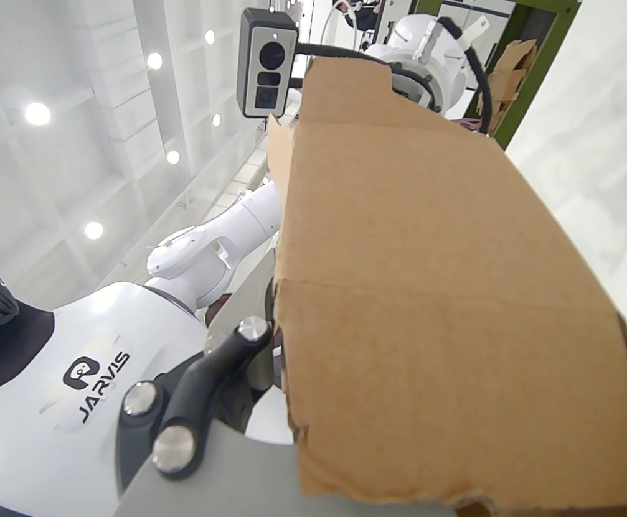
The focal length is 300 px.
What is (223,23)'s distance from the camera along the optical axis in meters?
5.080

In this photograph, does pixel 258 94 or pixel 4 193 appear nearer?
pixel 258 94

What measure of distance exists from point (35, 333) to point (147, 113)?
17.509ft

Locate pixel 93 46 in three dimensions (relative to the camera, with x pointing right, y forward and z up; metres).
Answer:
(-2.893, 3.401, 2.791)

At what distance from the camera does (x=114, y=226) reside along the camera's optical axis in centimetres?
448.4

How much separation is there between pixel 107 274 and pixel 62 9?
365.5cm

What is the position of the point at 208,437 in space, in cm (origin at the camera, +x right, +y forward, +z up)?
(-2.2, 6.1, -3.7)

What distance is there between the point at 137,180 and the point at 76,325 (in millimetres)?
5148

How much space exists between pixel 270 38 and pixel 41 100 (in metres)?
4.949

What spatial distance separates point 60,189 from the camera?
12.256ft

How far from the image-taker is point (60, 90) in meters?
3.399

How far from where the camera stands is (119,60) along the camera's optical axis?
377.8cm

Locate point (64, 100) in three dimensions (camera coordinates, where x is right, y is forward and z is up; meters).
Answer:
(-3.304, 3.464, 2.092)

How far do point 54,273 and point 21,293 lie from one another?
450mm

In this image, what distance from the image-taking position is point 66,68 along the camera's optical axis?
11.106ft

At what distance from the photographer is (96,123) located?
12.895 feet

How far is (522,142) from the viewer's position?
0.430 m

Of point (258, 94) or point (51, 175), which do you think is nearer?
point (258, 94)

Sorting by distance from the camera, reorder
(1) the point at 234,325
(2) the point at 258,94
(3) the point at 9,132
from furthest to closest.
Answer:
(3) the point at 9,132 → (2) the point at 258,94 → (1) the point at 234,325

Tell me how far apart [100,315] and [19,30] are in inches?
188.42

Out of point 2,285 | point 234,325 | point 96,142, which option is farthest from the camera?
point 96,142

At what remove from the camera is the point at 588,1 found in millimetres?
312

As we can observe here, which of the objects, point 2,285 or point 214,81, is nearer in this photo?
point 2,285
